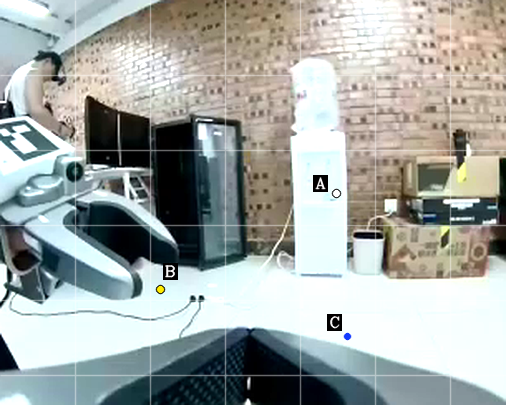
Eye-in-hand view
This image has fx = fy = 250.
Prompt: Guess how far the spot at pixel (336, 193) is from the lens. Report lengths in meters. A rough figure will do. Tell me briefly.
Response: It's roughly 1.3 meters from the lens.

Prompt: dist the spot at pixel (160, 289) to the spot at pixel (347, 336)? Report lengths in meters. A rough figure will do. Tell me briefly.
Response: I'd say 1.0 meters.

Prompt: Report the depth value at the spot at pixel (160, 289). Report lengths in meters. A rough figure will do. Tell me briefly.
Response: Depth: 1.4 meters.

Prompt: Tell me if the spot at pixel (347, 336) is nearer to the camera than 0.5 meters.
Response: no

